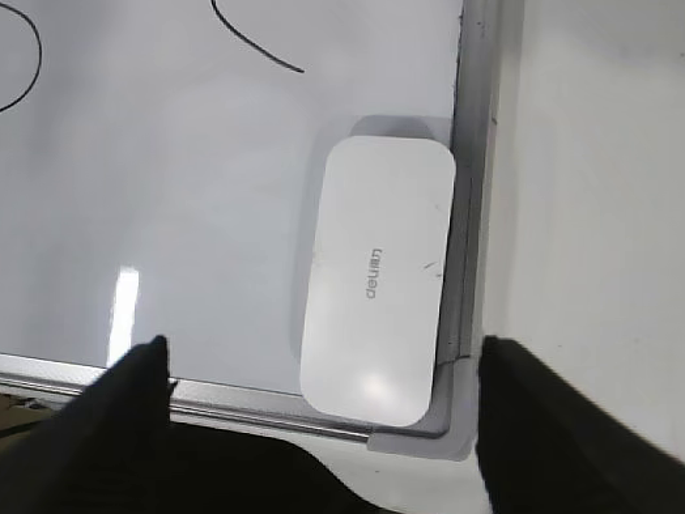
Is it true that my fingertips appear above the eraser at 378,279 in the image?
no
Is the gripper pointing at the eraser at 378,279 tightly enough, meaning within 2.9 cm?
no
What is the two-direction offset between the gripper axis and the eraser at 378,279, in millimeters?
right: 30 and down: 63
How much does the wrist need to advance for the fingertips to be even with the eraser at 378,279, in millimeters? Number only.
163
